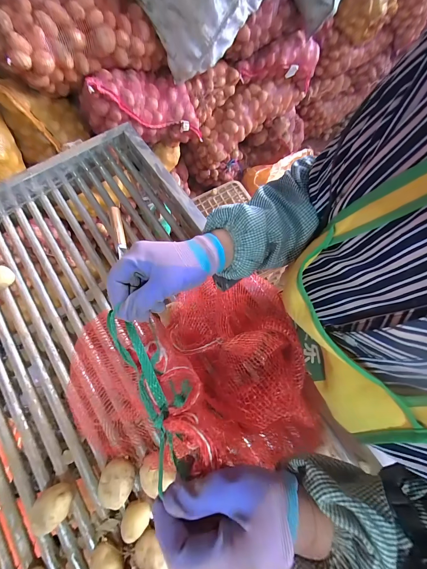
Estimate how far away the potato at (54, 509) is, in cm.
37.4
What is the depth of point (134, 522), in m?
0.357
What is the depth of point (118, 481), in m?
0.360
